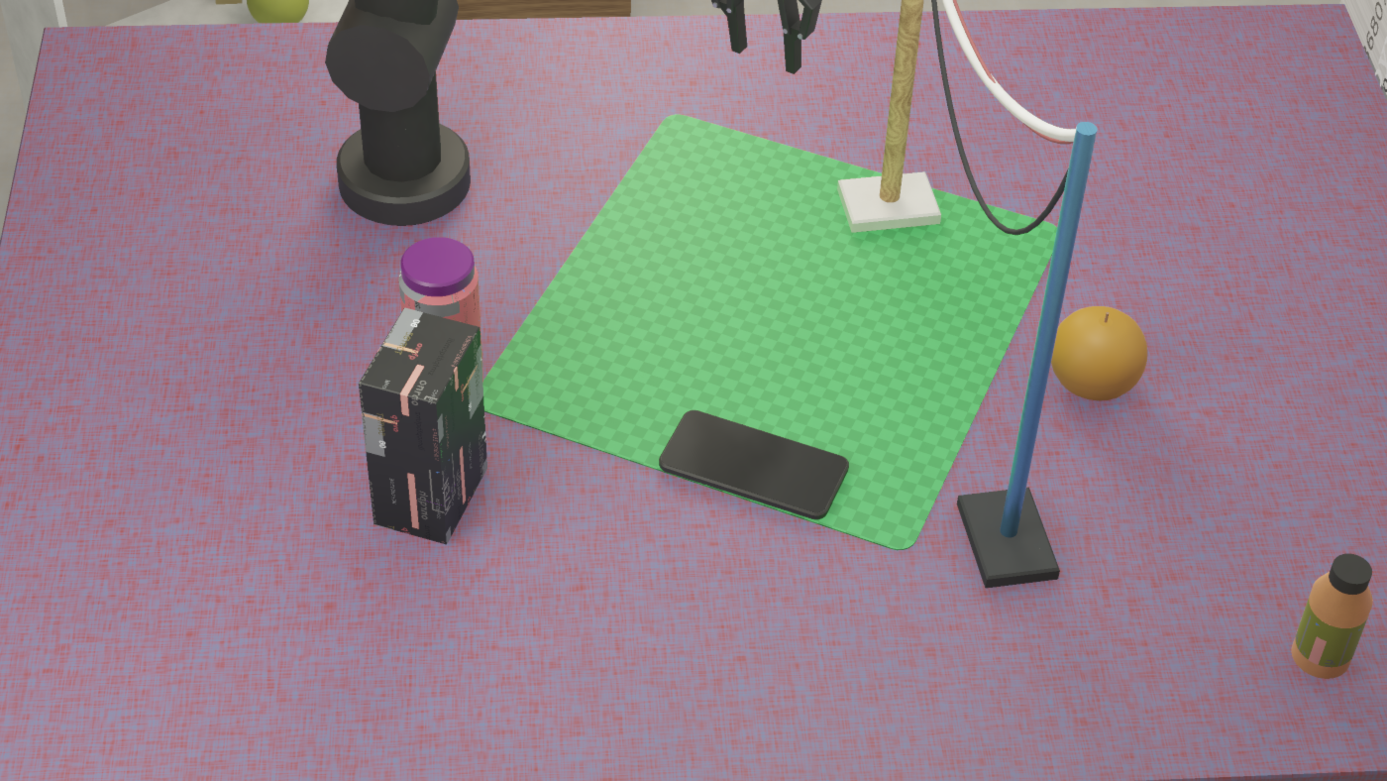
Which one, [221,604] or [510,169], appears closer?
[221,604]

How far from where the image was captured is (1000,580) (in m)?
1.87

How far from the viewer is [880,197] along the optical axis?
217.8cm

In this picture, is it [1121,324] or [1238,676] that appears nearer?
[1238,676]

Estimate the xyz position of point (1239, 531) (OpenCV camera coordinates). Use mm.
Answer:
(454, 117, 1925)

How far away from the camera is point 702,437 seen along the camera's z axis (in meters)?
1.97

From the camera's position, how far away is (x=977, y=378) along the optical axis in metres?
2.04

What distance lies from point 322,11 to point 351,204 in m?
0.92

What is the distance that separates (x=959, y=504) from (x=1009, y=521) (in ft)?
0.19

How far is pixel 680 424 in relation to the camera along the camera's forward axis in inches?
77.87

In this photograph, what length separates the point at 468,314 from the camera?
192.5cm

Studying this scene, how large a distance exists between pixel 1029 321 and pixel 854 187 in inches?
8.70

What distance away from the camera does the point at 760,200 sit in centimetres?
219.4

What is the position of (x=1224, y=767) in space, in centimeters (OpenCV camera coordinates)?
(40.3, 28.6, 176.0)

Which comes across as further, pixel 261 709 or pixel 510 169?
pixel 510 169

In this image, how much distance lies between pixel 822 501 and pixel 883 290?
272 mm

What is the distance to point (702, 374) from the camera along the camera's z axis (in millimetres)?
2032
